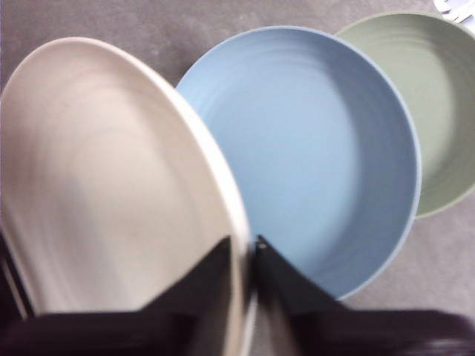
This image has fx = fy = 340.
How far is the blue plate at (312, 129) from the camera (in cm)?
22.2
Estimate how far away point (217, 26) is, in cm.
38.8
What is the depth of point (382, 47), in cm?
32.5
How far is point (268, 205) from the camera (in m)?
0.265
